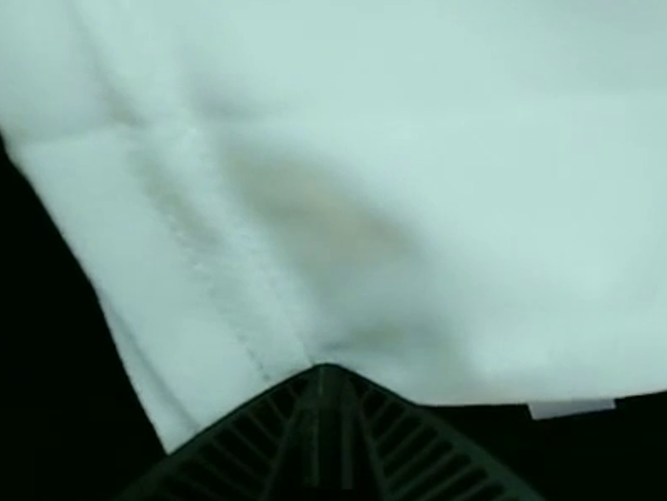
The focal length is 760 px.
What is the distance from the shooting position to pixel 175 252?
0.476ft

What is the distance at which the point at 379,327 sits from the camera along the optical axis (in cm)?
14.7

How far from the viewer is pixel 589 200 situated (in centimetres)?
14.7

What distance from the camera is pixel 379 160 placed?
0.464 feet

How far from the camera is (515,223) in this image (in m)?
0.146

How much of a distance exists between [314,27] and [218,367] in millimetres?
66

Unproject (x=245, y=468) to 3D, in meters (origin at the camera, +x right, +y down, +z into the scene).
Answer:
(-0.012, 0.030, 0.106)

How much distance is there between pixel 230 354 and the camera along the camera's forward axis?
14.7cm

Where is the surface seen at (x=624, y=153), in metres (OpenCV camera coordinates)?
(0.057, -0.019, 0.147)

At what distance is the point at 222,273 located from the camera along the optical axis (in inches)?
5.72

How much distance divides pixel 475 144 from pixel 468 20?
2.3cm

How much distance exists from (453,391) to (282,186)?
5.2 cm

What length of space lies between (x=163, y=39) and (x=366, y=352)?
6.9 cm

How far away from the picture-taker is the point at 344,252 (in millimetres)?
144
